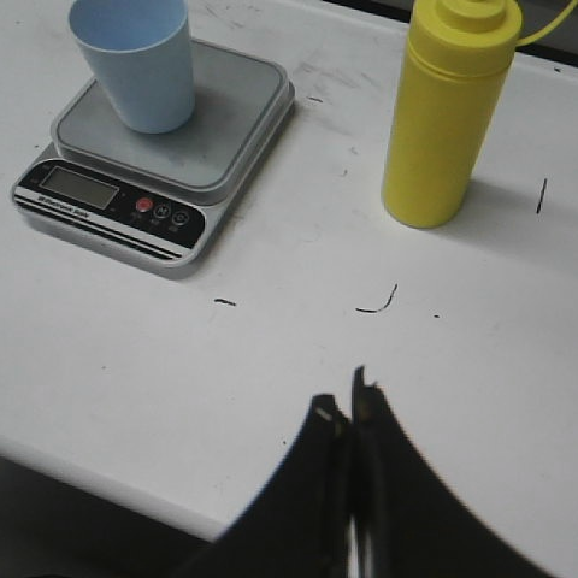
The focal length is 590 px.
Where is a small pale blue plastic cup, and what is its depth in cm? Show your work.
Pixel: (137, 54)
Endpoints: (90, 68), (191, 62)
Size in the image = sqrt((191 - 90)**2 + (68 - 62)**2) = 101 px
Actual size ~ 6.4 cm
Depth = focal length * actual size / size in the image = 590 * 6.4 / 101 = 37.4 cm
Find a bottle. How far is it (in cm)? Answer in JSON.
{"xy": [460, 41], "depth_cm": 31.5}
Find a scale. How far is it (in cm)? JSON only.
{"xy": [145, 199], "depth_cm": 42.9}
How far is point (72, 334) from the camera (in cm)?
39.6
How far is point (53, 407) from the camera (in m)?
0.369
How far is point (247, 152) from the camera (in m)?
0.440
